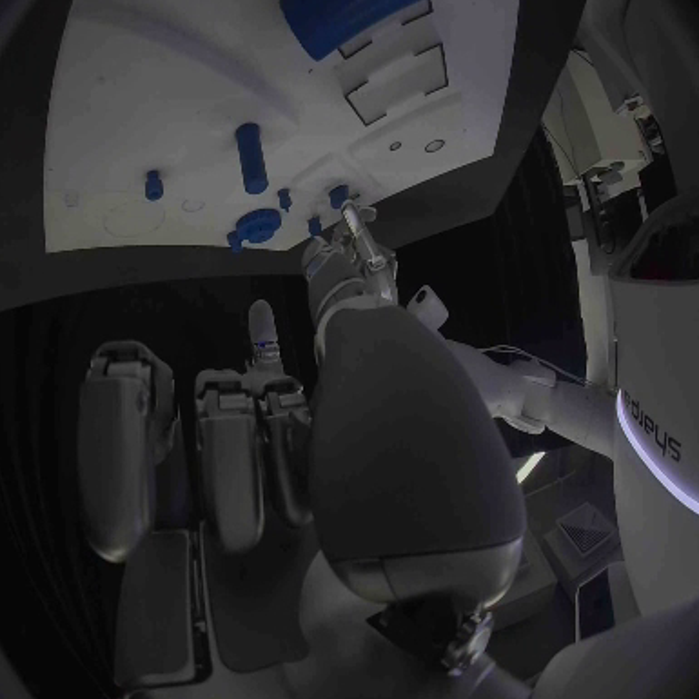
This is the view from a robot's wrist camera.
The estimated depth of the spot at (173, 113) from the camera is 8.6 centimeters.
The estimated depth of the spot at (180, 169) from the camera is 13.1 centimeters.
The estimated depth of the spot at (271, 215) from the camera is 27.1 centimeters.
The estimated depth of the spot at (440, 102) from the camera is 15.8 centimeters.
